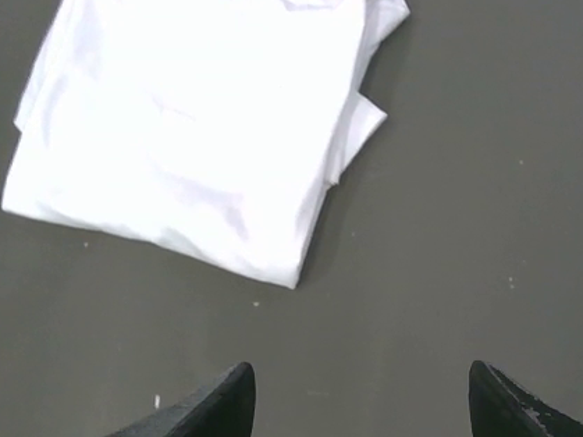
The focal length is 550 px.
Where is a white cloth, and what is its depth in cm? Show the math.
Location: (194, 113)
Endpoints: (40, 50), (367, 139)
Size in pixels = sqrt((367 - 40)^2 + (139 - 50)^2) = 339 px
Actual size: about 23.3 cm
Distance = focal length * actual size / size in pixels = 550 * 23.3 / 339 = 37.8 cm
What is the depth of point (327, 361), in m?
0.355
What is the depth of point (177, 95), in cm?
36.7
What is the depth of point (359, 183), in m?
0.378
